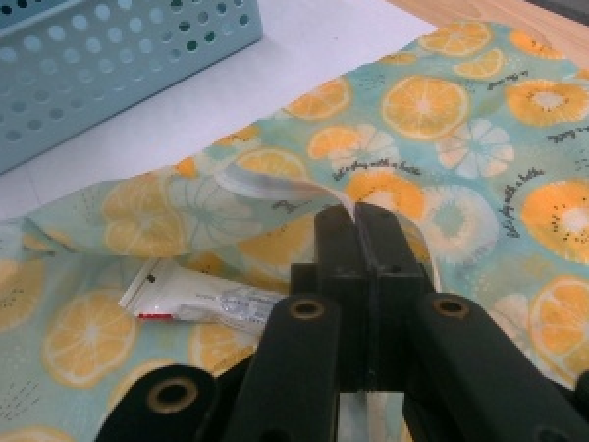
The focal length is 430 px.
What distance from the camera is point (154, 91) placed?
317mm

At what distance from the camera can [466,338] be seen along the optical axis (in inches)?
2.50

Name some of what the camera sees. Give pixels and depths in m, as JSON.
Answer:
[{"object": "white tube", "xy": [197, 299], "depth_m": 0.197}]

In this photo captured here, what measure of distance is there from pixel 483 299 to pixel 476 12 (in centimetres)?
26.9

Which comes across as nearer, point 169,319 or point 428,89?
point 169,319

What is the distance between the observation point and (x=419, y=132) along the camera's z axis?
0.252 m

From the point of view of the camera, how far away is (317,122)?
267mm

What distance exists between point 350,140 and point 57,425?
0.678 feet

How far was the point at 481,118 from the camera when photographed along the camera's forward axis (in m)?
0.246

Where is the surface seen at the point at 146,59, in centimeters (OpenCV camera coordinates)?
(-10.2, -11.1, 29.7)

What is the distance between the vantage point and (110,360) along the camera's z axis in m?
0.206

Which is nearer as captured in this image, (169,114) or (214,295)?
(214,295)

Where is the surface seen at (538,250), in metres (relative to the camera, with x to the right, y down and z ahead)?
(0.117, 0.014, 0.198)

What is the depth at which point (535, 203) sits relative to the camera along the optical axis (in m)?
0.212

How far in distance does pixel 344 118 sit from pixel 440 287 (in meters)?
0.123

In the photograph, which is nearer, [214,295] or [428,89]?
[214,295]

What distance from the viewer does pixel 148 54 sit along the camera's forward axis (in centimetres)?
29.5

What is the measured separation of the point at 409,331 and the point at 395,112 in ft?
0.692
